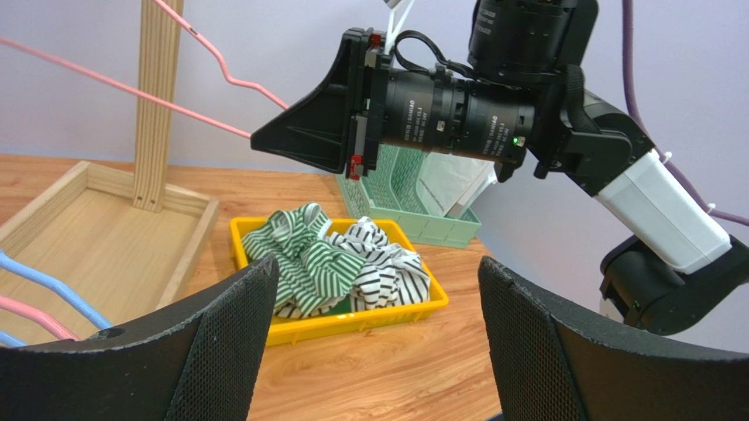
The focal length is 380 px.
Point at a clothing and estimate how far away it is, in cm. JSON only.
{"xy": [318, 266], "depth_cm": 60.1}
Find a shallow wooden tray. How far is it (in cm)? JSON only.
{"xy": [120, 250], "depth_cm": 60.2}
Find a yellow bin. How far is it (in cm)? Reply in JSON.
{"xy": [289, 331], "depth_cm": 54.9}
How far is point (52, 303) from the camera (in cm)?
49.9
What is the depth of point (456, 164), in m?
0.939
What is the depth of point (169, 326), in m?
0.079
